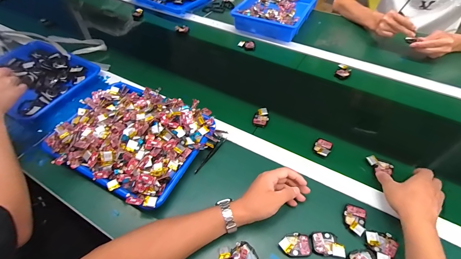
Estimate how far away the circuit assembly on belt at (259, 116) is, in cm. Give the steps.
Endpoints: (261, 107), (261, 127)
Real size: about 5.0 cm
Size in pixels = 127 - 107 = 20 px
Focal length: about 240 px
Distance from the camera = focal length * real size / size in pixels = 240 * 5.0 / 20 = 60.0 cm
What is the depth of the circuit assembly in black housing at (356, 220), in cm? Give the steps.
Endpoints: (357, 206), (357, 235)
Real size: about 5.4 cm
Size in pixels = 235 - 206 = 29 px
Distance from the camera = focal length * real size / size in pixels = 240 * 5.4 / 29 = 44.7 cm
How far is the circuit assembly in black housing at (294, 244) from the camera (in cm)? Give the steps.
Endpoints: (278, 244), (310, 244)
Real size: about 5.7 cm
Size in pixels = 310 - 278 = 32 px
Distance from the camera = focal length * real size / size in pixels = 240 * 5.7 / 32 = 42.8 cm
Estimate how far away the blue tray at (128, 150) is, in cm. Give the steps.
Endpoints: (79, 100), (192, 161)
Real size: about 28.9 cm
Size in pixels = sqrt((192 - 79)^2 + (161 - 100)^2) = 128 px
Distance from the camera = focal length * real size / size in pixels = 240 * 28.9 / 128 = 54.2 cm
